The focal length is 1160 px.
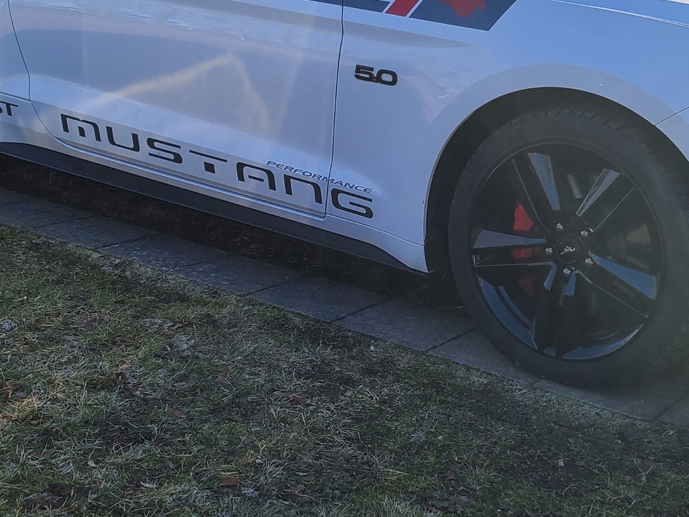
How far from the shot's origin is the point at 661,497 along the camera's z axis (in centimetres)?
278

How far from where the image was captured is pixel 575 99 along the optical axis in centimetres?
315

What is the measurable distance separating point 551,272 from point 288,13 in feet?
3.85

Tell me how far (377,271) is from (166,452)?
1643 millimetres

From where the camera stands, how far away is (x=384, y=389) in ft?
10.8

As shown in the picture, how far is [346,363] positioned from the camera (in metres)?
3.45

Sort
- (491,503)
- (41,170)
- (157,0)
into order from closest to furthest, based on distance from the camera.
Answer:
(491,503) → (157,0) → (41,170)

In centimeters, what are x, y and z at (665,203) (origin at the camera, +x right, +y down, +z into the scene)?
(83, -14, 296)

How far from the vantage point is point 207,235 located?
4.65 meters

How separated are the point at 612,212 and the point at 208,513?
1338 millimetres

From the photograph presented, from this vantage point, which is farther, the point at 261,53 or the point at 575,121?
the point at 261,53

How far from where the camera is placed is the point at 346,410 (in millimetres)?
3149

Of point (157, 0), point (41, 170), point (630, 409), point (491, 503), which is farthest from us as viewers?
point (41, 170)

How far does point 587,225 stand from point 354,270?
52.1 inches

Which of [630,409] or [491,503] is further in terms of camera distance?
[630,409]

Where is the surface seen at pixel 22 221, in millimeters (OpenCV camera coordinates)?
(-1290, -154, 4717)

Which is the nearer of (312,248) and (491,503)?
(491,503)

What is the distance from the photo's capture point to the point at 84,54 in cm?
427

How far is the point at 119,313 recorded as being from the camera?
375cm

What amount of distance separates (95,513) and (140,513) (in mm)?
97

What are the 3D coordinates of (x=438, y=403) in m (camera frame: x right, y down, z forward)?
(0.26, 0.40, 3.22)

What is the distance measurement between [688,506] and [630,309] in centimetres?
61

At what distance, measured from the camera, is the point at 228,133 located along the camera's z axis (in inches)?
153
